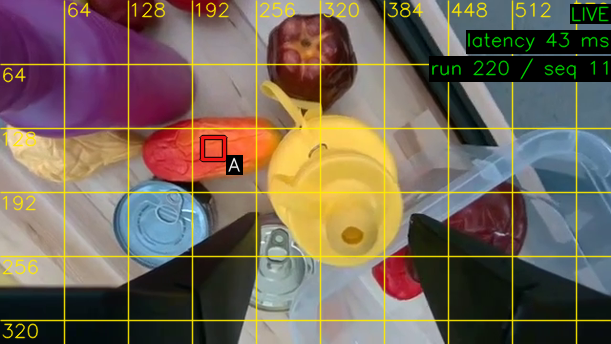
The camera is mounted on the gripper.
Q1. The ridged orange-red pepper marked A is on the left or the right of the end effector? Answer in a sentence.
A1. Relative to my fingers, the ridged orange-red pepper marked A is on my left.

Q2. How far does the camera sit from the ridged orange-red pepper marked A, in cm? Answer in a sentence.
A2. The ridged orange-red pepper marked A has a depth from the camera of 24.7 centimetres.

